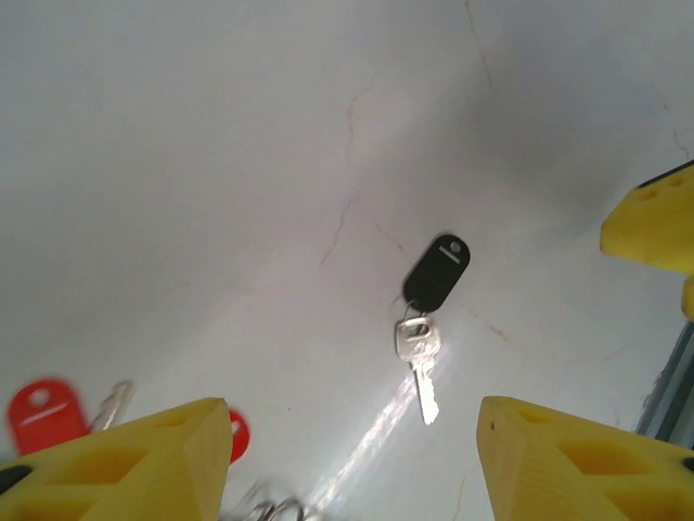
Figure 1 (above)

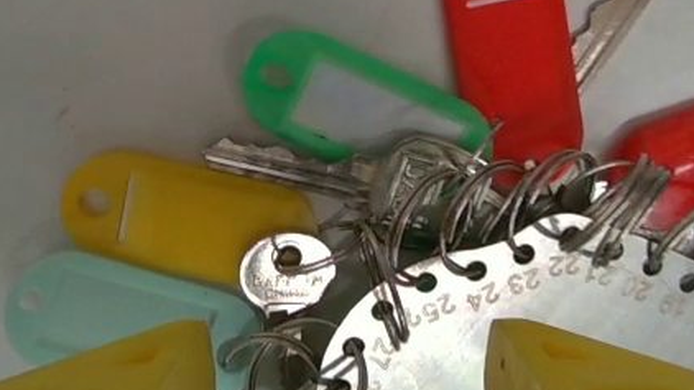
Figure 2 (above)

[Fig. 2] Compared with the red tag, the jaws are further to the left in the image.
